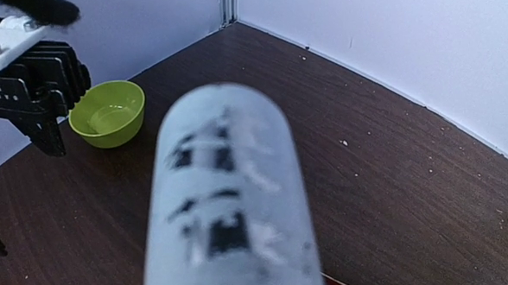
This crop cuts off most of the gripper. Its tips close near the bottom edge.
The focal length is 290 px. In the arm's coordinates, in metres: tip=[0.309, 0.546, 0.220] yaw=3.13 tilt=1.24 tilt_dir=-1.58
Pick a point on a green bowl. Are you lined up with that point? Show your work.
Green bowl: at (107, 117)
Spot straight below the gripper: below the image
Gap right in the image: about -0.200 m
Gap up in the image: about 0.279 m
Image right, in the arm's axes = (cos(yaw), sin(yaw)) = (cos(3.13), sin(3.13)) = (-1.000, 0.012)
Image up, in the arm's axes = (-sin(yaw), cos(yaw)) = (-0.012, -1.000)
Move = gap right * image right + gap up * image up = -0.200 * (-1.000, 0.012) + 0.279 * (-0.012, -1.000) = (0.197, -0.281) m
Goal = tip + move = (0.309, 0.546) + (0.197, -0.281) = (0.506, 0.265) m
Length of the move = sqrt(0.197^2 + (-0.281)^2) = 0.343 m
Lined up (within 0.02 m)? 0.343 >= 0.02, so no
